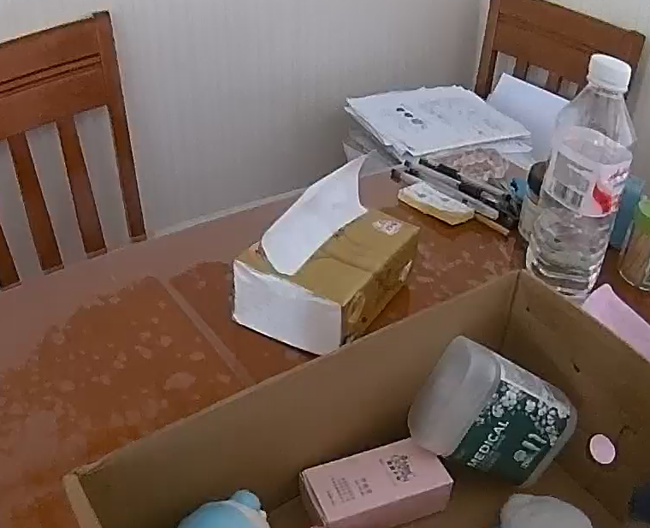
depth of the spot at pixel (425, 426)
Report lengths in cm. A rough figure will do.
35 centimeters
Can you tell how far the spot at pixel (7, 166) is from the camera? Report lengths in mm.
931 millimeters
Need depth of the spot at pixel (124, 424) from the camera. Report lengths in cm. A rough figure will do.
41 centimeters
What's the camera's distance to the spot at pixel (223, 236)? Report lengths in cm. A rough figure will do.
61 centimeters
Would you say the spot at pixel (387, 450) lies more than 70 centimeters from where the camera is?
no
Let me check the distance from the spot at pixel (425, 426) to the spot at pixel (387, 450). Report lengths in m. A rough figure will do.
0.03 meters
